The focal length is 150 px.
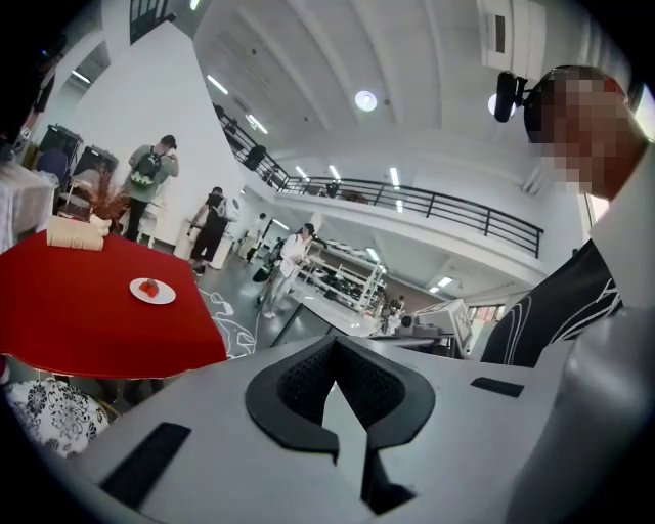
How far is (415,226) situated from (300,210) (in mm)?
3233

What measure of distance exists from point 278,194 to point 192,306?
220.16 inches

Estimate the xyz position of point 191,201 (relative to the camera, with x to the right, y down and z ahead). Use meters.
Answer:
(-2.653, -1.134, 2.262)

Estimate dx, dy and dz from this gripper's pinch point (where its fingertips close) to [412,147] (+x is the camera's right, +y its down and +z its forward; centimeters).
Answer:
(249.9, -353.9, 374.8)

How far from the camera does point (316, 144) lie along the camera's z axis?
5352 mm

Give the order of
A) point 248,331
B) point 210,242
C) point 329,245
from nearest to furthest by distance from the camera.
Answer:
point 248,331
point 210,242
point 329,245

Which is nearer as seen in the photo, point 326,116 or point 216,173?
point 216,173

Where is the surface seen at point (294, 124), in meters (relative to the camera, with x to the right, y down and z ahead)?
(-1.440, -5.266, 4.780)

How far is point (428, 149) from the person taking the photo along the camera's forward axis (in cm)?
361.6

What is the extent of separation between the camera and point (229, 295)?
2174 millimetres

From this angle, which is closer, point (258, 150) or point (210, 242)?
point (210, 242)

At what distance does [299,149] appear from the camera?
5882mm

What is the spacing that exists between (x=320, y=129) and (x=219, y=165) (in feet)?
13.37

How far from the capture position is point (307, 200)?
429.6cm

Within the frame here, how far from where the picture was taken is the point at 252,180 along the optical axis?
14.545 feet

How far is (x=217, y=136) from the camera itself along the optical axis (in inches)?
84.60

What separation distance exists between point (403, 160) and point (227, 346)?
6.25m

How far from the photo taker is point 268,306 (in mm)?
2221

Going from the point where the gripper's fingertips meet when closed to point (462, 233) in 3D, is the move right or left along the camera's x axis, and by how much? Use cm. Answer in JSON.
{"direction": "right", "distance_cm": 229.4}

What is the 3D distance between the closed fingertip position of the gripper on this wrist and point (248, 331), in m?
1.95

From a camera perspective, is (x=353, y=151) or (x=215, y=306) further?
(x=353, y=151)

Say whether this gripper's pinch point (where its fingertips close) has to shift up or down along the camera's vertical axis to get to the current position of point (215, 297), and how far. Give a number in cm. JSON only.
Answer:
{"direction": "down", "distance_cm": 45.7}

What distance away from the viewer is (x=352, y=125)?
4.14 meters

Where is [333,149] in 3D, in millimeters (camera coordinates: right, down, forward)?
(60, -4336, 5336)

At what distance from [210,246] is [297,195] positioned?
318.4 centimetres

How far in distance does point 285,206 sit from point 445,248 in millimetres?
4625

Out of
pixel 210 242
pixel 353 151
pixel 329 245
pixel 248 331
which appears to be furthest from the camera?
pixel 353 151
